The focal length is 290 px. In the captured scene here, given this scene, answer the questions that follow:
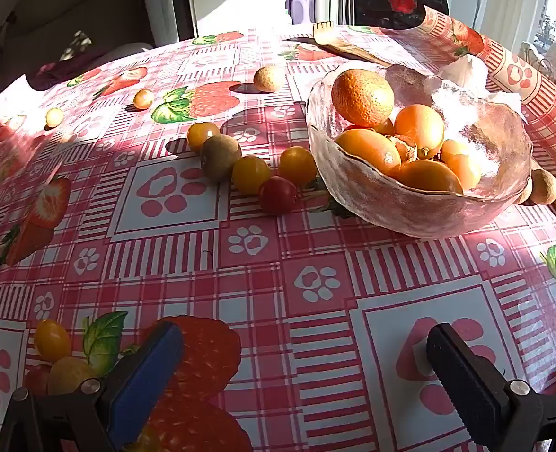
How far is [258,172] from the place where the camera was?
15.3 cm

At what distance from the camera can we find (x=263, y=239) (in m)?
0.144

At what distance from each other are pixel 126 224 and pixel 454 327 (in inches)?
7.18

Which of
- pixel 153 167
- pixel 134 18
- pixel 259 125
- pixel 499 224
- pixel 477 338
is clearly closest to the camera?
pixel 477 338

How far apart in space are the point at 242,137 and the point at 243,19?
0.741m

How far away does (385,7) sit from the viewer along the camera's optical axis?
0.938 meters

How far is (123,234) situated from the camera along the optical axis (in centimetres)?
15.4

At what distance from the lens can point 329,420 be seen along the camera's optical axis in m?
0.089

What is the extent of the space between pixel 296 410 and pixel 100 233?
0.146 m

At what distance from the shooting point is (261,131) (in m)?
0.206

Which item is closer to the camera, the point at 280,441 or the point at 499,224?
the point at 280,441

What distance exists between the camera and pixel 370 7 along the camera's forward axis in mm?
964

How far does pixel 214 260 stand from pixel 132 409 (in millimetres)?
82

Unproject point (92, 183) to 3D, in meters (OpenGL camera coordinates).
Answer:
(-0.142, 0.034, -0.189)

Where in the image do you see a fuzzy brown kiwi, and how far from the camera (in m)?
[220,156], 0.159 m

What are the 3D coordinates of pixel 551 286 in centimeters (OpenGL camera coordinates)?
(15.3, -3.2, -10.8)

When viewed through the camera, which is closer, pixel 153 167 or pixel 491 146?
pixel 491 146

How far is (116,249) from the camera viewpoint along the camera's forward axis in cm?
14.7
